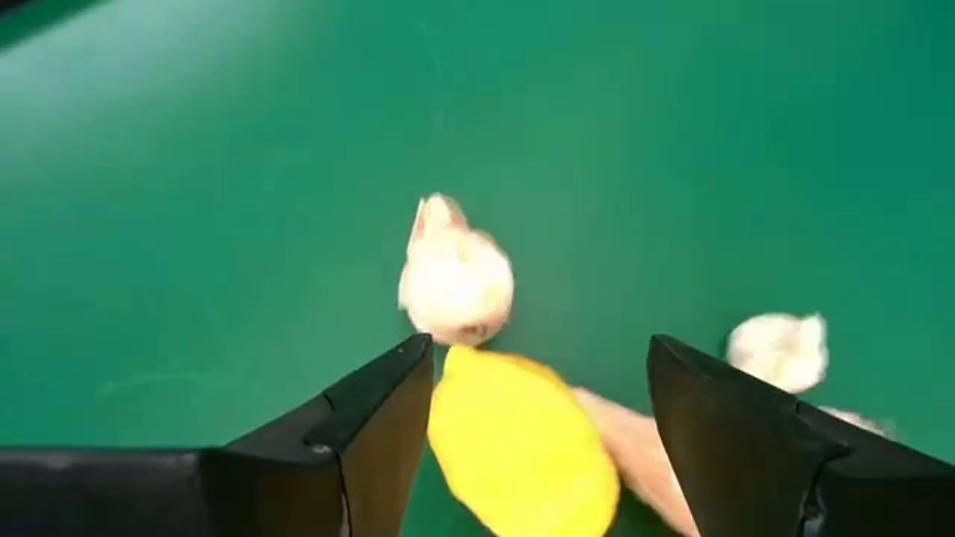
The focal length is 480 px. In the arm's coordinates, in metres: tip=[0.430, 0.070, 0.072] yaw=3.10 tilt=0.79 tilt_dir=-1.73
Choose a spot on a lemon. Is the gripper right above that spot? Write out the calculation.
Lemon: pixel (515, 449)
Where the gripper would land: (500, 392)
Offset right in the picture ≈ 0.004 m
Offset up in the picture ≈ -0.017 m
Picture right, in the arm's axes = (cos(yaw), sin(yaw)) = (cos(3.10), sin(3.10)) = (-0.999, 0.042)
Picture up, in the arm's axes = (-sin(yaw), cos(yaw)) = (-0.042, -0.999)
Move = offset right * picture right + offset up * picture up = 0.004 * (-0.999, 0.042) + (-0.017) * (-0.042, -0.999) = (-0.003, 0.017) m
Target = tip + move = (0.430, 0.070) + (-0.003, 0.017) = (0.427, 0.087) m
Distance to move = sqrt((-0.003)^2 + 0.017^2) = 0.017 m
Lined up (within 0.02 m)? 0.017 < 0.02, so yes
